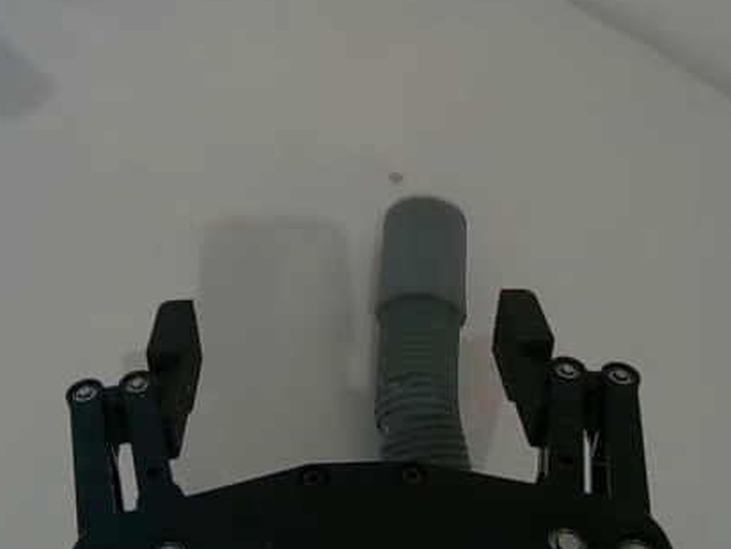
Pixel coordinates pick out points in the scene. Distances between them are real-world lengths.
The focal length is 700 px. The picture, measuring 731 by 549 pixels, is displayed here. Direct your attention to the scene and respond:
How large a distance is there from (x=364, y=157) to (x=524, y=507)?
14.8 cm

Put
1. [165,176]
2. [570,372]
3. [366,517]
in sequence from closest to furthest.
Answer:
[366,517]
[570,372]
[165,176]

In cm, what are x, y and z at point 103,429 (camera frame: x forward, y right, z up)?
(14.0, -5.3, -3.1)

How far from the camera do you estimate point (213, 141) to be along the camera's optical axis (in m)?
0.230

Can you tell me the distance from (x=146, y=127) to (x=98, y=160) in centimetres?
2.0

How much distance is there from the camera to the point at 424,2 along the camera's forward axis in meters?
0.282

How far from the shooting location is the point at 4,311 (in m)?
0.192

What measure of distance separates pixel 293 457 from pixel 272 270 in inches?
2.17

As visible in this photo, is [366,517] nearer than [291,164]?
Yes

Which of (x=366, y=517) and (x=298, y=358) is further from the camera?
(x=298, y=358)

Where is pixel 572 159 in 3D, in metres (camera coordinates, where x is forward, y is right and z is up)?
(0.250, 0.073, 0.041)

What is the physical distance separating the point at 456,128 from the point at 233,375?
120 millimetres

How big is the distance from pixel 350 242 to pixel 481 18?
0.125m

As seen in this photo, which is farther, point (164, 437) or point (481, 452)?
point (481, 452)

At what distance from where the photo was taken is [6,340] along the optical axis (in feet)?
0.618

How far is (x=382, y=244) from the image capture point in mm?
220

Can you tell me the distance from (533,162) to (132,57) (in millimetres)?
149

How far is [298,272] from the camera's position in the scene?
21.0 centimetres

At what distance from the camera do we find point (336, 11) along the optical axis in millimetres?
272

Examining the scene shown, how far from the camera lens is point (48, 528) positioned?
0.169 m

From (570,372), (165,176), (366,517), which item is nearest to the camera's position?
(366,517)

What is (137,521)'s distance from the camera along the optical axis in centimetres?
10.9

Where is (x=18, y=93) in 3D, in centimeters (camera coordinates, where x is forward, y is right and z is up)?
(23.0, -12.0, 6.2)
